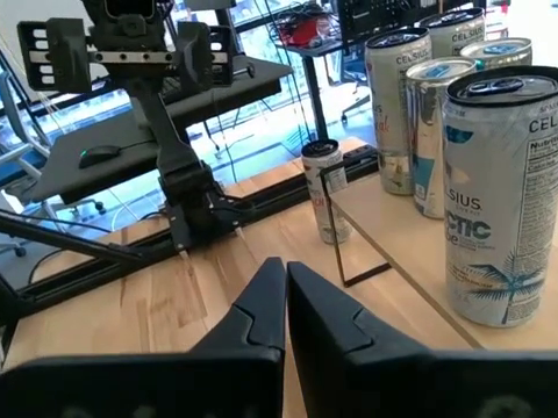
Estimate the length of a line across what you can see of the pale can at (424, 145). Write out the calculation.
Actual size ~ 12.4 cm
Edges: (413, 196), (444, 59)
Size in the image = sqrt((444 - 413)**2 + (196 - 59)**2) = 140 px
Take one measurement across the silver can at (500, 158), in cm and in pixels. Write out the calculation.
Actual size ~ 16.1 cm
Edges: (476, 321), (515, 66)
Size in the image = sqrt((515 - 476)**2 + (321 - 66)**2) = 258 px
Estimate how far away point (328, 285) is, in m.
0.086
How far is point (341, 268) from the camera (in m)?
0.500
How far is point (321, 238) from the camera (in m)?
0.616
